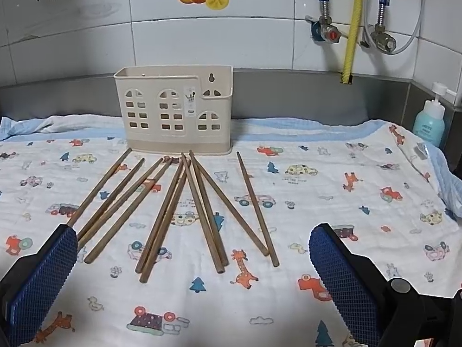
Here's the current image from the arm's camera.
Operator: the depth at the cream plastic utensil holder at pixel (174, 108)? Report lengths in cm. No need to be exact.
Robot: about 46 centimetres
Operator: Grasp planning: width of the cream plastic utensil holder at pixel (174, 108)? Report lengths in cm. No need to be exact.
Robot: about 19 centimetres
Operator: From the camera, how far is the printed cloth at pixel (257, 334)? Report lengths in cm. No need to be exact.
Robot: about 22 centimetres
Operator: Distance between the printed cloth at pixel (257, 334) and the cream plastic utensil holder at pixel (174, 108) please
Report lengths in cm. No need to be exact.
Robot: about 35 centimetres
